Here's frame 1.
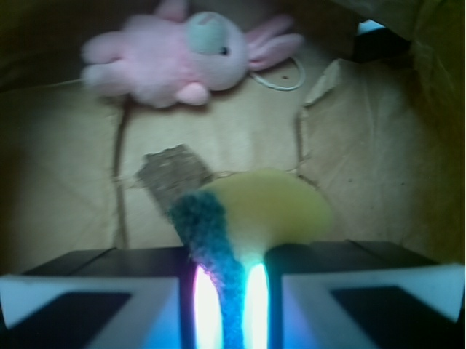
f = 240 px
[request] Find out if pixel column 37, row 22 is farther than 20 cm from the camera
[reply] nope
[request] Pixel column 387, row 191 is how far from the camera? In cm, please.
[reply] 14.3
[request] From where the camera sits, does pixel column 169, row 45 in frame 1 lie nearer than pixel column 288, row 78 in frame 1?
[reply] yep
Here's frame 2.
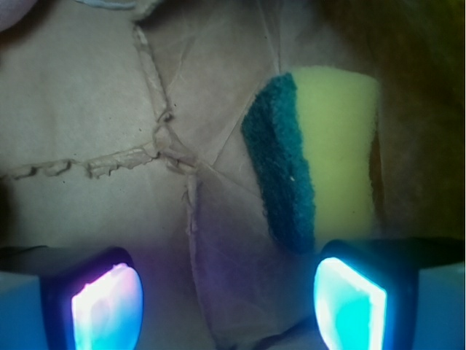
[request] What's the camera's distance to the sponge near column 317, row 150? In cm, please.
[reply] 6.5
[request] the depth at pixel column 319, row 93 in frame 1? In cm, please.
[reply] 12.2
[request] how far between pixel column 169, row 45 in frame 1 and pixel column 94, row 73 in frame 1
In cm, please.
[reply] 3.6
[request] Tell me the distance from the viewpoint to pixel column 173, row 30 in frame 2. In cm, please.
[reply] 7.9
